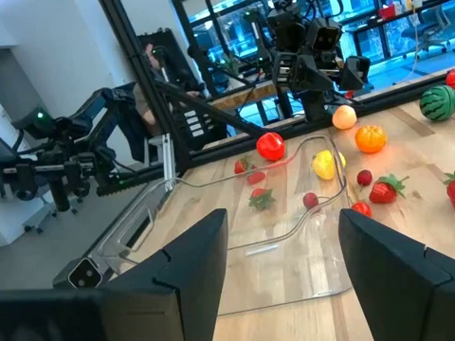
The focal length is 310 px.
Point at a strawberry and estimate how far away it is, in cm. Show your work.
Position in the image: (389, 186)
Edge pixels: (386, 203), (390, 174)
Size in the image = √((390 - 386)² + (203 - 174)²) = 29 px
Actual size ≈ 3.8 cm
Depth = focal length × actual size / size in the image = 310 × 3.8 / 29 = 40.6 cm
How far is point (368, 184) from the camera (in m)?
0.444
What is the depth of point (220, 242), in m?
0.087
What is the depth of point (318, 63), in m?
0.554
